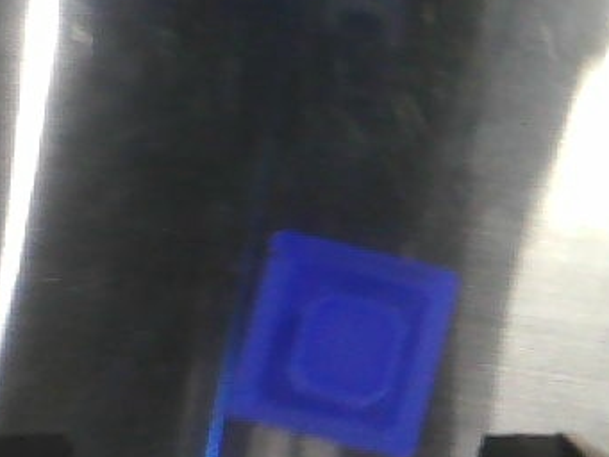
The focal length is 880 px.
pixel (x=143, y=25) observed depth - 28.8 cm.
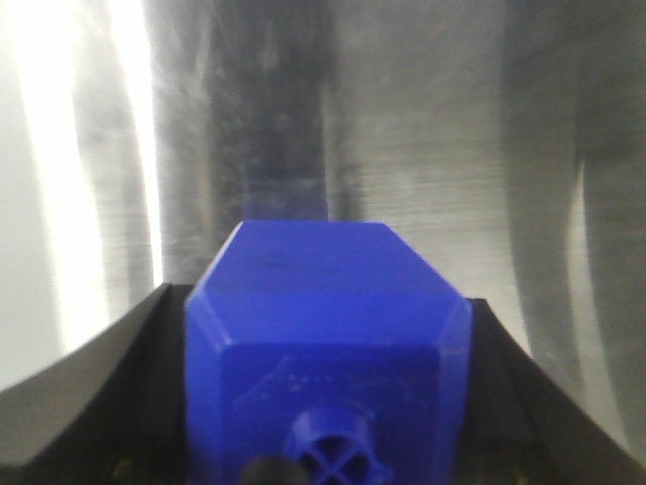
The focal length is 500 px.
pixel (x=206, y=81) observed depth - 18.6 cm.
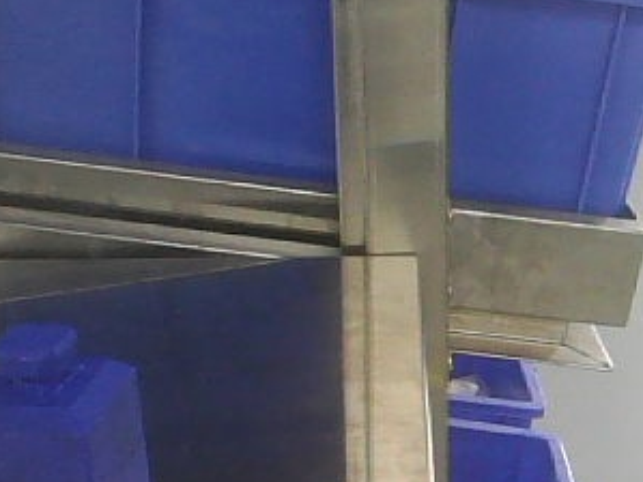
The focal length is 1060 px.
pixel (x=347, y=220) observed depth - 61.0 cm.
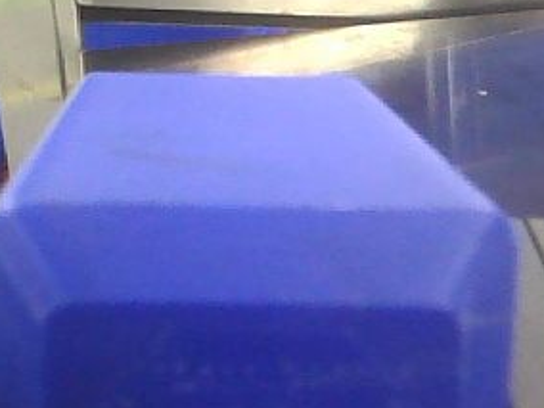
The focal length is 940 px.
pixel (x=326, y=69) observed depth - 62.4 cm.
